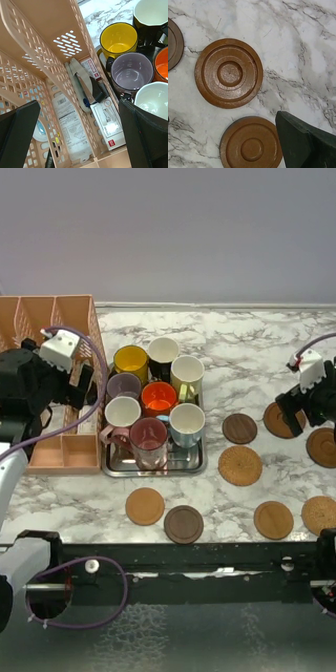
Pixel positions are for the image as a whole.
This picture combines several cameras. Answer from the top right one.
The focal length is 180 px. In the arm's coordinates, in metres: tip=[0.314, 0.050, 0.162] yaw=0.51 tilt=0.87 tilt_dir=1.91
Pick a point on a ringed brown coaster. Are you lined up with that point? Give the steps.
Ringed brown coaster: pixel (251, 148)
Spot straight below the gripper: (207, 101)
Error right in the image: about 0.073 m
Error up in the image: about -0.082 m
Image right, in the arm's axes = (cos(yaw), sin(yaw)) = (cos(0.51), sin(0.51)) = (0.873, 0.488)
Image up, in the arm's axes = (-sin(yaw), cos(yaw)) = (-0.488, 0.873)
Move = error right * image right + error up * image up = 0.073 * (0.873, 0.488) + (-0.082) * (-0.488, 0.873) = (0.104, -0.036) m
Goal = tip + move = (0.314, 0.050) + (0.104, -0.036) = (0.418, 0.014) m
Distance to move = sqrt(0.104^2 + (-0.036)^2) = 0.110 m
Lined up (within 0.02 m)? 0.110 >= 0.02, so no
